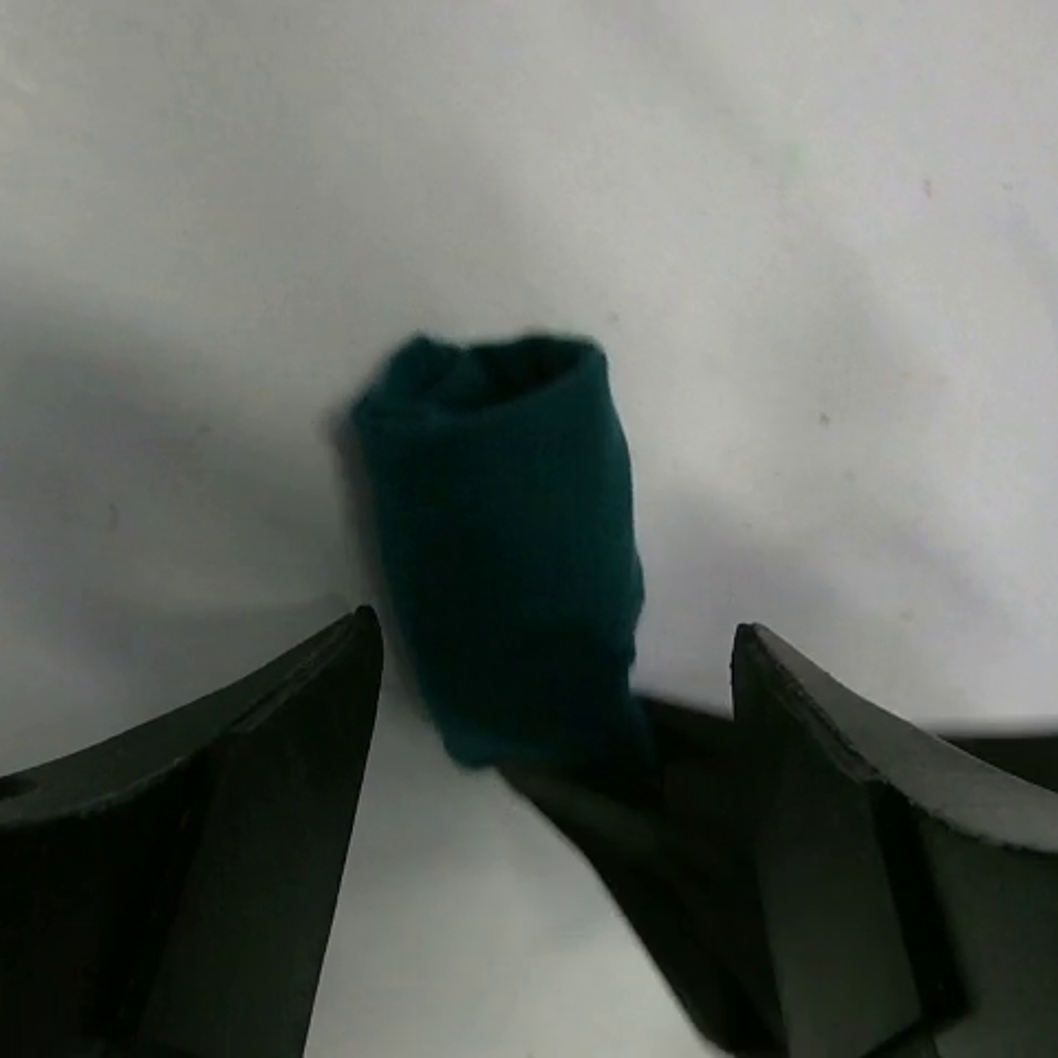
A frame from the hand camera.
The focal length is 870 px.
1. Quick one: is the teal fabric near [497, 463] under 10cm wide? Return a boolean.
True
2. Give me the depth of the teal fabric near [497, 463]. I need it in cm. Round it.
15
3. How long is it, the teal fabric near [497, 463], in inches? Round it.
3
